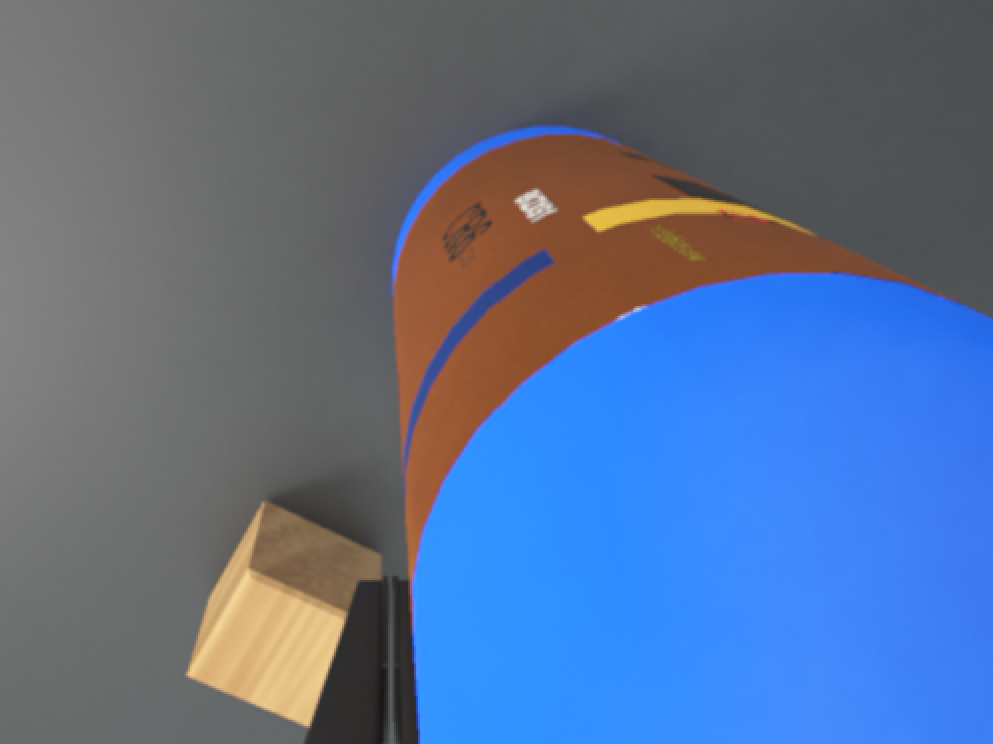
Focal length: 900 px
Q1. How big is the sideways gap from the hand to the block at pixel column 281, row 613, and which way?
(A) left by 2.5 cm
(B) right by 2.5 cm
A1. A

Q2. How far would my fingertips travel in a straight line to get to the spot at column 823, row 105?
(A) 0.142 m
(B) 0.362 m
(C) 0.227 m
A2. A

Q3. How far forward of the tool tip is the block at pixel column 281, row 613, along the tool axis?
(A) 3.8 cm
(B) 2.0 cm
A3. B

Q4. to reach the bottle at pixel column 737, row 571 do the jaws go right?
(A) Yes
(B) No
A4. A

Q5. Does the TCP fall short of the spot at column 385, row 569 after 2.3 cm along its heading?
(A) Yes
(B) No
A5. A

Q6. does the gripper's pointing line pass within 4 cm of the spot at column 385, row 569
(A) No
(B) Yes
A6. B

